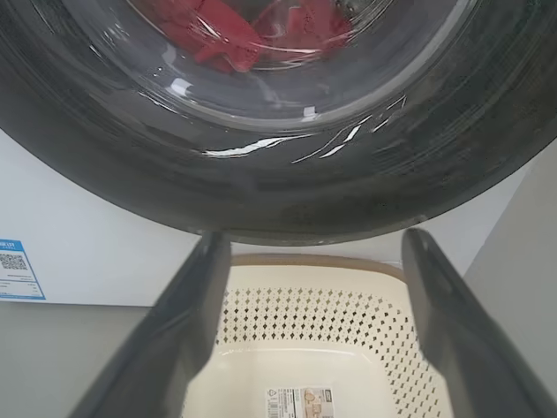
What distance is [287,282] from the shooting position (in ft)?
1.66

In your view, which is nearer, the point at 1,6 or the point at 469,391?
the point at 469,391

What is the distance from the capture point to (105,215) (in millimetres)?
452

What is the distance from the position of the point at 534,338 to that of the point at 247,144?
0.54 meters

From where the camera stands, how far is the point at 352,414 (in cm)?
50.4

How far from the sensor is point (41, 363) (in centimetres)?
52.3

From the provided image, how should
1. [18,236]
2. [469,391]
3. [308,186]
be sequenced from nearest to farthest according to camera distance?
1. [469,391]
2. [308,186]
3. [18,236]

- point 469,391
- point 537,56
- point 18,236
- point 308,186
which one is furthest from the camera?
point 18,236

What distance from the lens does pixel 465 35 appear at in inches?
12.17

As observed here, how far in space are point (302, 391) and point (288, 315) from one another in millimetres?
90

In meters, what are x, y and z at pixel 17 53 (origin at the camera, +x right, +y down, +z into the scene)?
(-0.184, -0.110, 0.313)

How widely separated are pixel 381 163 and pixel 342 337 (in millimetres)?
288

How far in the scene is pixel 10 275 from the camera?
0.51 metres

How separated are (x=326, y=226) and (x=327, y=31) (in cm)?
19.0

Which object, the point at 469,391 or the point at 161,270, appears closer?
the point at 469,391

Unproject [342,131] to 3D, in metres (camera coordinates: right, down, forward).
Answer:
(0.055, -0.066, 0.364)

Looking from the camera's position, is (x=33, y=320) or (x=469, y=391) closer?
(x=469, y=391)

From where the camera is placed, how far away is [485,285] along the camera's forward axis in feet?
2.25

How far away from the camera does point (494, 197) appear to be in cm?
44.5

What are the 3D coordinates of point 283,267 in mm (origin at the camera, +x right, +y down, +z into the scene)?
(7, 68, 493)

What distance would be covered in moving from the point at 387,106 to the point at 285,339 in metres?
0.34

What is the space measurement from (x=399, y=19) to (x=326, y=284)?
0.30m

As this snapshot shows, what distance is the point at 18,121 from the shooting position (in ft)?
1.12
